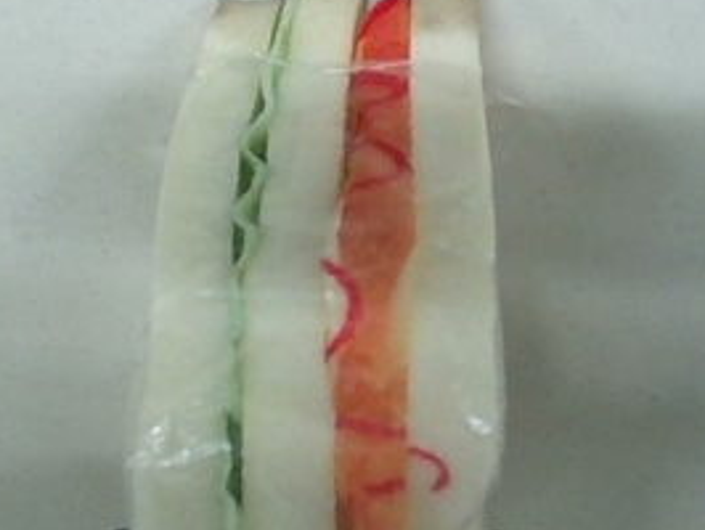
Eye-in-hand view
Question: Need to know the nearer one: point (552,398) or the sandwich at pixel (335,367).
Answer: the sandwich at pixel (335,367)

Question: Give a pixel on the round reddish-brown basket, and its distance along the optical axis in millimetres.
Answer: I'd need a view that shows the round reddish-brown basket, and this one doesn't.

